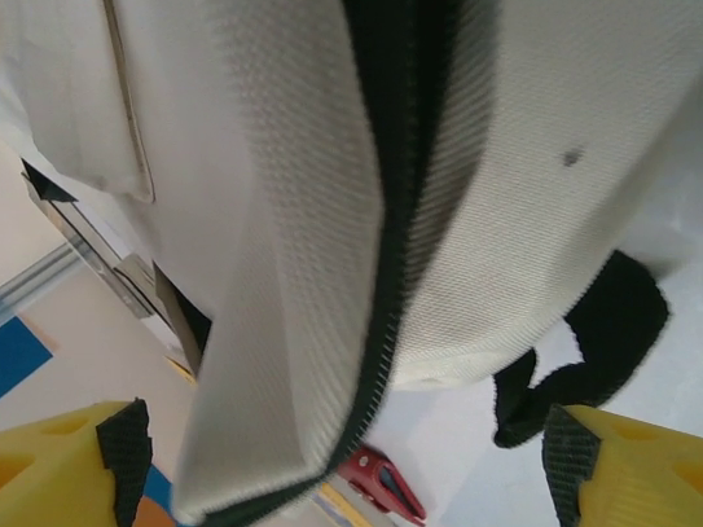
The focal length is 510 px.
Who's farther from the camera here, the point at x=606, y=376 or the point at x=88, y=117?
the point at x=88, y=117
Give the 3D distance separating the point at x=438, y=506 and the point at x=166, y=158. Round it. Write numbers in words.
eleven inches
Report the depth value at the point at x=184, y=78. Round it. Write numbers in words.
six inches
